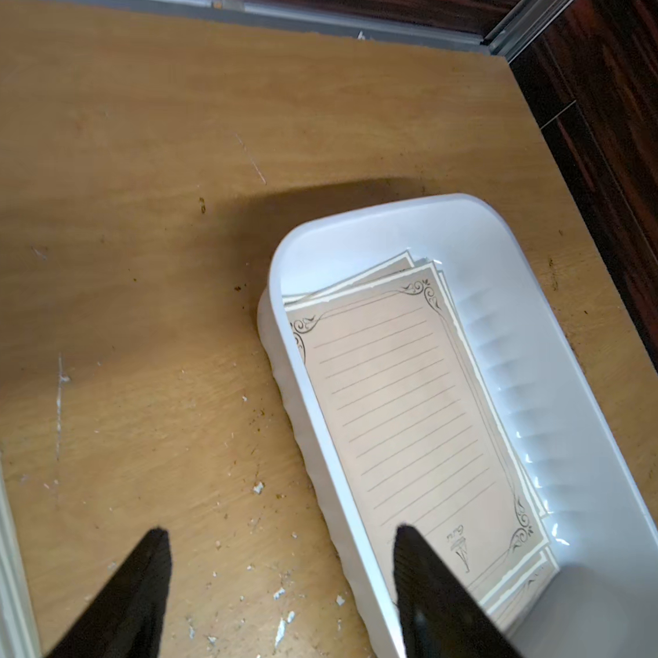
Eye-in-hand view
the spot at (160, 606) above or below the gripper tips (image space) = Below.
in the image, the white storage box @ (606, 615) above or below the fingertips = Below.
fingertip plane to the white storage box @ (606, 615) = 11 centimeters.
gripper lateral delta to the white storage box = Right by 25 centimeters.
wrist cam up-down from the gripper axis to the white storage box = Down by 23 centimeters.
